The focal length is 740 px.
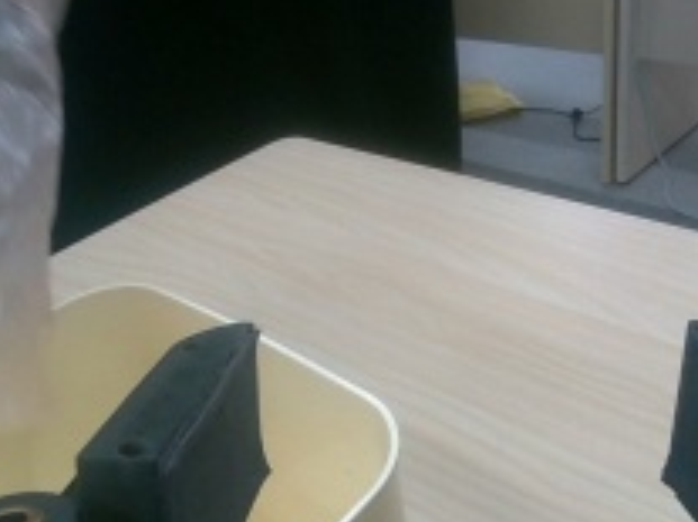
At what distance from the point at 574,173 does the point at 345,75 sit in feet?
2.761

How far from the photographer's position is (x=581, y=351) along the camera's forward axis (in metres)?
0.408

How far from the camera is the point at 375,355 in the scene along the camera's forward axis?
17.27 inches

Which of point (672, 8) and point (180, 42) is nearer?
point (180, 42)

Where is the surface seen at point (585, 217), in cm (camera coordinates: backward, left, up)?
(-53.0, -17.4, 3.2)

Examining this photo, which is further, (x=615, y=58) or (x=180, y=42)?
(x=615, y=58)

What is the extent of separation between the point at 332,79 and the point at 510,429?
1.083 m

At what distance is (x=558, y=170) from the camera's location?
1991 mm

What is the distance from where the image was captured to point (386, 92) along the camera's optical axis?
1471mm

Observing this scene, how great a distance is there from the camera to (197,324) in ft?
0.839

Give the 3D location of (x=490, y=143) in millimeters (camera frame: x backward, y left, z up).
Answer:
(-2202, -428, 351)

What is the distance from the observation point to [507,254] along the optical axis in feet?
1.668

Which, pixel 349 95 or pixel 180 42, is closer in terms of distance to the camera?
pixel 180 42

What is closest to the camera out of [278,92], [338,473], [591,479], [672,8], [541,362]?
[338,473]

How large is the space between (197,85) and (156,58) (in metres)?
0.080

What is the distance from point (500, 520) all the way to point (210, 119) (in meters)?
0.962

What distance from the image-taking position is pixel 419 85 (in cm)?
152.8

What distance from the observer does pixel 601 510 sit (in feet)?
1.035

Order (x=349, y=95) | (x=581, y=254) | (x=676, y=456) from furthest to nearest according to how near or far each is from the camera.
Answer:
(x=349, y=95), (x=581, y=254), (x=676, y=456)

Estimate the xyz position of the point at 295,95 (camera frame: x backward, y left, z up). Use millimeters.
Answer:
(-1303, 90, 284)

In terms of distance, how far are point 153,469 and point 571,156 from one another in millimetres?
2097

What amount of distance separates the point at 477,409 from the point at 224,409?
0.318 metres

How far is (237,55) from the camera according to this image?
1194 mm
